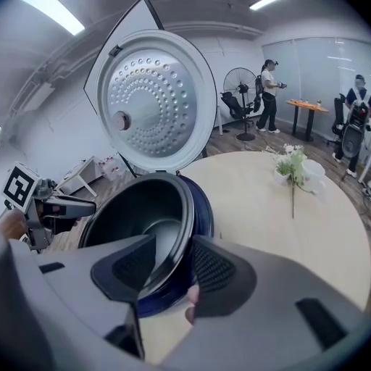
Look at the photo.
How far apart are the floor fan seen at (236,90) and the spot at pixel (171,172) in real space, point to point? The floor fan seen at (236,90) and the spot at pixel (171,172) sit about 2546 mm from each other.
How far apart are the spot at pixel (208,118) and the spot at pixel (198,103) in real space, point to point? The spot at pixel (208,118) and the spot at pixel (198,103) sit about 26 mm from each other.
How far apart are the spot at pixel (241,130) and the spot at pixel (266,218) in real space, point to point? The spot at pixel (241,130) and the spot at pixel (266,218) sit about 2952 mm from each other.
How far apart are the spot at pixel (237,112) and the spot at pixel (73,193) in real space, point to point? The spot at pixel (237,112) and the spot at pixel (73,193) sit about 5593 mm from each other.
Estimate the distance from the camera to the floor fan seen at (236,90). From the viewpoint of this photo, the floor fan seen at (236,90) is 1639 mm away.
Say whether the spot at pixel (241,130) is located less than 1000 mm from the camera that shot this. nope
Between the spot at pixel (73,193) and the spot at pixel (198,103), which is nearer the lens? The spot at pixel (198,103) and the spot at pixel (73,193) differ in depth, and the closer of them is the spot at pixel (198,103).
the spot at pixel (208,118) vs the spot at pixel (171,172), which is further away For the spot at pixel (208,118) versus the spot at pixel (171,172), the deeper object is the spot at pixel (171,172).
